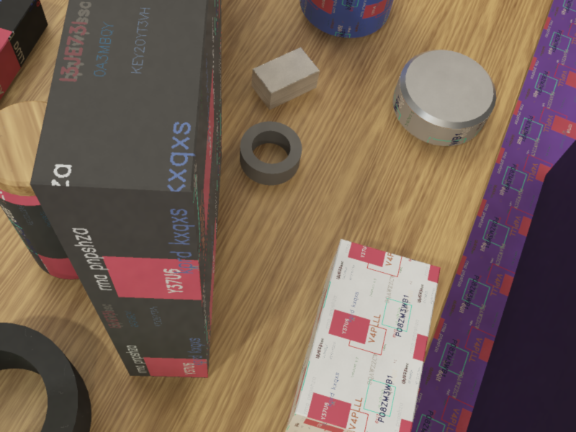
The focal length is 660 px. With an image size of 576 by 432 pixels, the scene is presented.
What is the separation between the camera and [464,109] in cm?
55.9

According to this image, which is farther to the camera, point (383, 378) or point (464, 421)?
point (464, 421)

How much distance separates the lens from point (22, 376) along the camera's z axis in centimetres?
46.2

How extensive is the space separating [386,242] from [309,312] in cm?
8.8

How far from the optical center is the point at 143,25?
0.850 ft

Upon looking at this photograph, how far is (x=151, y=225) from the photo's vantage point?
25.2 cm

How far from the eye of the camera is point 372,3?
0.587m

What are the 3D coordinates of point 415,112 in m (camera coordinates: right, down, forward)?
(0.108, -0.087, 0.557)

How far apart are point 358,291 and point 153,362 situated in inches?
5.62

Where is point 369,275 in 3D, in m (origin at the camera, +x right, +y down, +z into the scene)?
(0.054, 0.040, 0.444)

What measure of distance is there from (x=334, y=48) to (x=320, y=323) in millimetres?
301

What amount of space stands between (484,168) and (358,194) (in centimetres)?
11.6

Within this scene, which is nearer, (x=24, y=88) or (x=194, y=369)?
(x=194, y=369)

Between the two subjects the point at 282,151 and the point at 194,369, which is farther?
the point at 282,151

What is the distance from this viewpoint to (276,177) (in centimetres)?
53.8

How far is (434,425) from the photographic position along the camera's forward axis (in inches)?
54.49

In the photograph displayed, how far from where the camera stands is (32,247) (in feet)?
1.472

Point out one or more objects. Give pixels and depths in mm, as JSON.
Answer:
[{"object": "block", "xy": [284, 78], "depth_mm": 570}, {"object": "can", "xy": [443, 97], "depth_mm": 563}, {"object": "box", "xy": [139, 172], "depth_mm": 229}]
